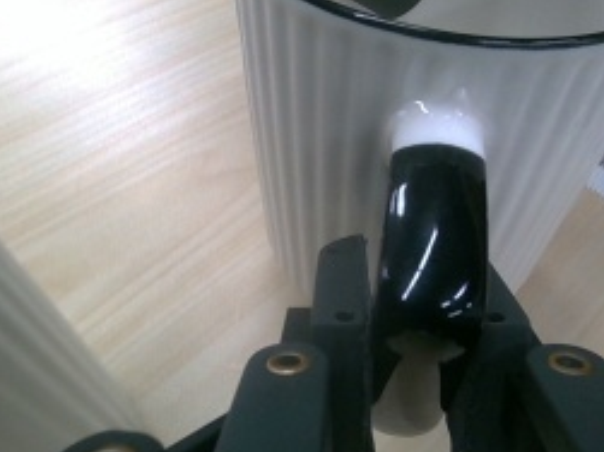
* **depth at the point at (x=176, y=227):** 0.196 meters.
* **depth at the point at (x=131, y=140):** 0.225 meters.
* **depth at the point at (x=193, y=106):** 0.238 meters.
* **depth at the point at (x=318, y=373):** 0.067 meters.
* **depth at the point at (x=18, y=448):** 0.077 meters.
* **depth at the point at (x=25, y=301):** 0.088 meters.
